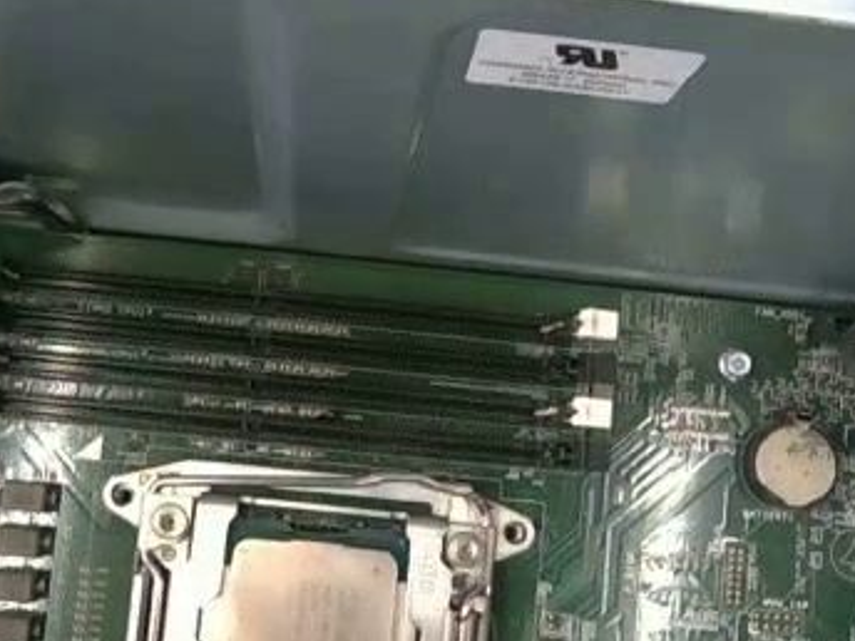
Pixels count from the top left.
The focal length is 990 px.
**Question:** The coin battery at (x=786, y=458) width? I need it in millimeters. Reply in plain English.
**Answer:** The coin battery at (x=786, y=458) has a width of 23 mm.

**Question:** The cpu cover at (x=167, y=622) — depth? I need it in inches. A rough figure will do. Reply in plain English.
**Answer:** Looking through the camera, the cpu cover at (x=167, y=622) is about 9 in away.

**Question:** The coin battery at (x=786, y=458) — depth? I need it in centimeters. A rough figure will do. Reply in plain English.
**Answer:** The camera sees the coin battery at (x=786, y=458) at a depth of 24 cm.

